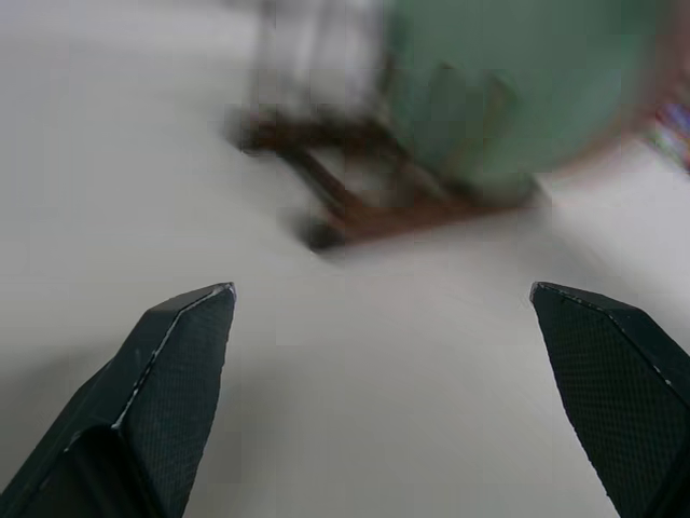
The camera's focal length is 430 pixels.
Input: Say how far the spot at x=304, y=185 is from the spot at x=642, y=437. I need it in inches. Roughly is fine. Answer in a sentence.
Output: A straight line from the spot at x=304, y=185 to the spot at x=642, y=437 would be 9 inches long.
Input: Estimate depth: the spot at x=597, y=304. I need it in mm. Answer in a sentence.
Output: Looking through the camera, the spot at x=597, y=304 is about 79 millimeters away.
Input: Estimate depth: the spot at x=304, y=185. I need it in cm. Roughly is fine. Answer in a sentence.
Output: The depth of the spot at x=304, y=185 is 27 centimeters.
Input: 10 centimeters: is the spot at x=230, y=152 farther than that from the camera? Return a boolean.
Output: true
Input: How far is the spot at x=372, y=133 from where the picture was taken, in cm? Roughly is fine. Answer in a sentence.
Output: The depth of the spot at x=372, y=133 is 32 centimeters.
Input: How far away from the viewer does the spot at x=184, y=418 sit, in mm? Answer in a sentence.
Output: The camera is separated from the spot at x=184, y=418 by 72 millimeters.
